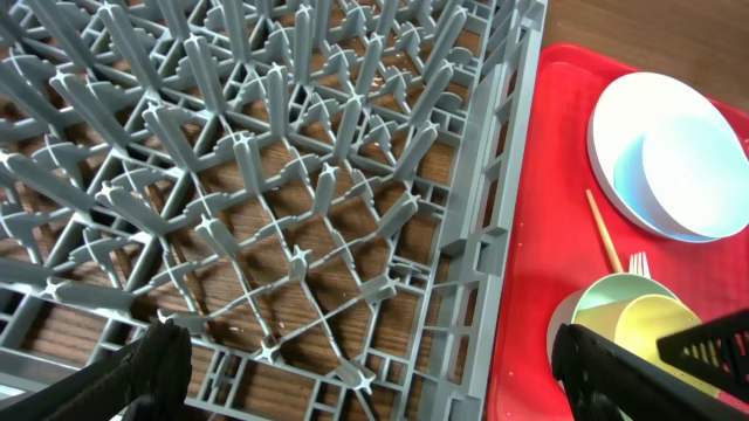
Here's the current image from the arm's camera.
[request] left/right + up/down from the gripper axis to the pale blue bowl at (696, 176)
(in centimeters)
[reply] Go 31.1 cm right and 5.6 cm down.
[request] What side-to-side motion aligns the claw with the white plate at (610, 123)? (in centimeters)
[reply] Approximately 23.9 cm right.
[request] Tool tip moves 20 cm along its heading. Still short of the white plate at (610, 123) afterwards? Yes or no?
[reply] yes
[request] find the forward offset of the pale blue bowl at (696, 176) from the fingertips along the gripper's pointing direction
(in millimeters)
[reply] About 271 mm.
